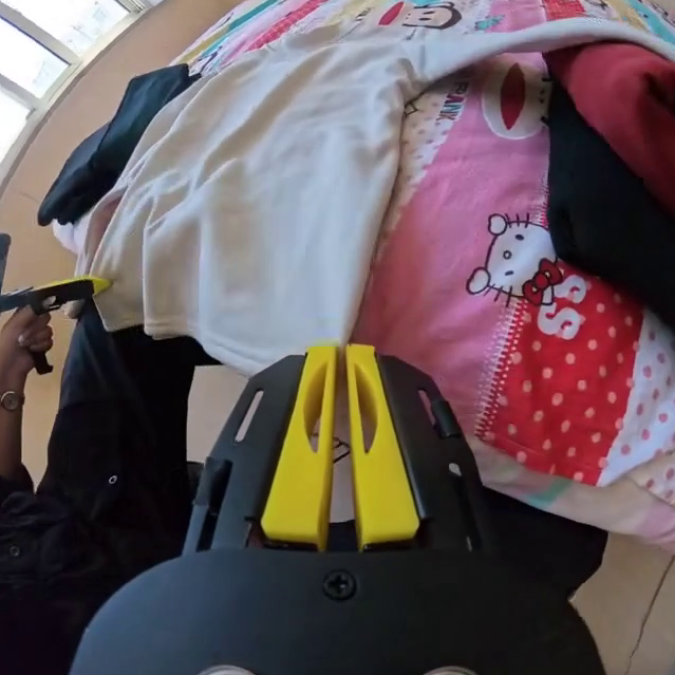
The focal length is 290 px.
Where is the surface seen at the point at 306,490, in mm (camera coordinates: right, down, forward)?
(-7, 36, 64)

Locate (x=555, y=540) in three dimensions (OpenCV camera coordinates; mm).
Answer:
(188, 170, 173)

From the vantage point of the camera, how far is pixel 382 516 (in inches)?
2.32

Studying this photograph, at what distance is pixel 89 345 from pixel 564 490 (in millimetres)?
647

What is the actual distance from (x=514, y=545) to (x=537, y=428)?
117 mm

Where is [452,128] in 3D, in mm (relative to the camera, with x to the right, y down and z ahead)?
(125, -230, 265)

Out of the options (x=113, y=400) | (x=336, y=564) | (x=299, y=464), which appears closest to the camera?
(x=336, y=564)

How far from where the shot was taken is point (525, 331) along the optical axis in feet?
0.61

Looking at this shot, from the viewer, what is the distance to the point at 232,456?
0.07 m

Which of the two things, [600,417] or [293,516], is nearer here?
[293,516]

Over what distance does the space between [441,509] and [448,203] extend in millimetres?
249

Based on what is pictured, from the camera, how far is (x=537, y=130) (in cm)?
23.0

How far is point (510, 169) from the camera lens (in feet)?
0.74

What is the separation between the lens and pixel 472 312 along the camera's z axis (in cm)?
20.3

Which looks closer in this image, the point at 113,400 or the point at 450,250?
the point at 450,250

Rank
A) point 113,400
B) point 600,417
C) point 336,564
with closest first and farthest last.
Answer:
point 336,564
point 600,417
point 113,400

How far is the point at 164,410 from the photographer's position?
0.41 meters

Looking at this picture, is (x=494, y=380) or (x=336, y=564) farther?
(x=494, y=380)

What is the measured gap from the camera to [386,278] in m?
0.24

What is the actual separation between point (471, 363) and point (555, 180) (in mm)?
162

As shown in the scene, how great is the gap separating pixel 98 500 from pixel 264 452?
15.72 inches

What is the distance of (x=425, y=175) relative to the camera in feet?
0.83

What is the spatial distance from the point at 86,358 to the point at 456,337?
0.53 m
